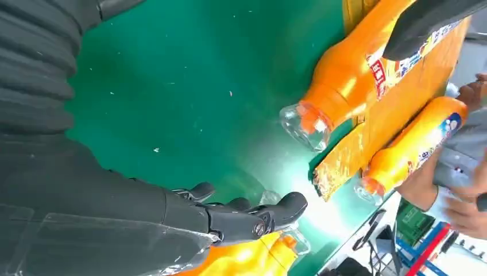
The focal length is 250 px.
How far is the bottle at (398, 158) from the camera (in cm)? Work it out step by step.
Real size: about 29.4 cm
Edges: (359, 196), (459, 101)
Size in pixels = sqrt((459 - 359)^2 + (196 - 101)^2) = 138 px
Depth = focal length * real size / size in pixels = 250 * 29.4 / 138 = 53.3 cm
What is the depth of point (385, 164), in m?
0.493
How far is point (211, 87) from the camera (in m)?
0.236
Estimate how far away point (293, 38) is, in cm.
26.7
